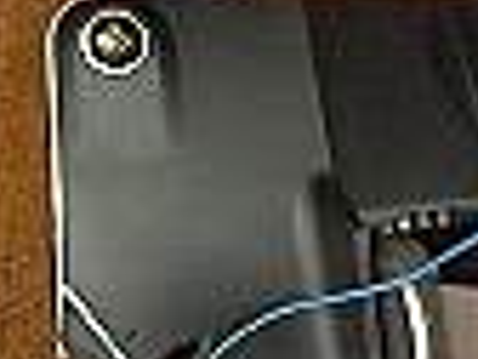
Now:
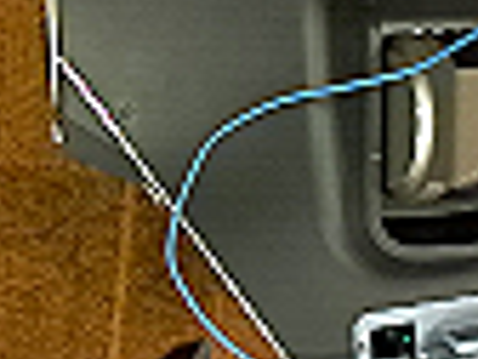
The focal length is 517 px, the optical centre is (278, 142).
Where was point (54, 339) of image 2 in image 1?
out of view
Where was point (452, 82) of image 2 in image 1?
[440, 297]
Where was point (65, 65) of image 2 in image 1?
[70, 293]
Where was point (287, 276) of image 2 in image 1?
out of view
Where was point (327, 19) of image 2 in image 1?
[316, 224]
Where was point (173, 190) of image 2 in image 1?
out of view
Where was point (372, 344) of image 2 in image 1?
out of view
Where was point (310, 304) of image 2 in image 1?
out of view
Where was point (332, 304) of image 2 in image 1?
out of view
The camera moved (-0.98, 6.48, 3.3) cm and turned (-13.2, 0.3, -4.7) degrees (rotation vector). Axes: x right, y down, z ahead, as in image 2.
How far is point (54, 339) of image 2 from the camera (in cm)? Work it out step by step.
Match in image 1: out of view, so can't triangulate
Estimated depth ~ 68.1 cm
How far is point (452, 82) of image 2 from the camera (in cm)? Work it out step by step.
Match in image 1: (440, 297)
Lens distortion: small
Without the rotation = (440, 297) rotated by (13.2, -0.3, 4.7) degrees = (422, 185)
Shift in y = 185 - 82 = 103 px
Pixels from centre = 185 - 142 = 43 px
Depth = (focal length * move down - pixels from centre * move ahead) / shift = (517 * 6.48 - 43 * 3.3) / 103 = (3350.16 - 141.9) / 103 = 3208.26 / 103 = 31.1 cm
